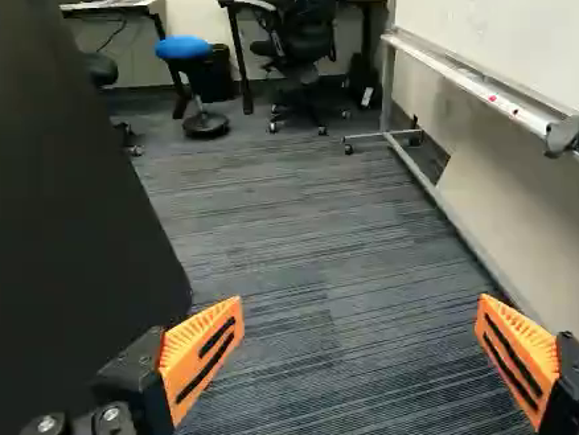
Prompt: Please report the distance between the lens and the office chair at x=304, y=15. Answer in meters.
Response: Depth: 1.99 metres.

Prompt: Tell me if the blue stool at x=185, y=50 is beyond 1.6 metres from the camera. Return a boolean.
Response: true

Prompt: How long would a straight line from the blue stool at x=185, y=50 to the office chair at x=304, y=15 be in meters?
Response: It's about 0.74 metres.

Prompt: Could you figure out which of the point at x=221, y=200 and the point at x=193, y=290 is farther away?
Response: The point at x=221, y=200 is deeper.

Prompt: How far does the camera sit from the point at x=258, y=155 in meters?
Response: About 2.19 metres from the camera.

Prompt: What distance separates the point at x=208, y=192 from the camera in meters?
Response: Its depth is about 1.88 metres.

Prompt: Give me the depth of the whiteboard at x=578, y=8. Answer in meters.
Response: 0.60 metres from the camera.

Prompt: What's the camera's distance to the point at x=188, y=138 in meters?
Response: Roughly 2.48 metres from the viewpoint.

